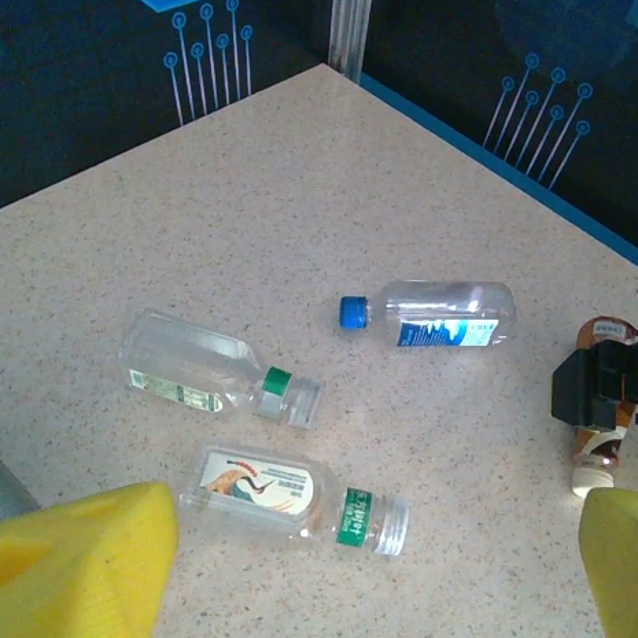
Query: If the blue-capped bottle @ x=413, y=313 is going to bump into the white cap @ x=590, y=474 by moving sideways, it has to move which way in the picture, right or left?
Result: Right
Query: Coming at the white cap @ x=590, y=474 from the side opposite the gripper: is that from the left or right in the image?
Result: Right
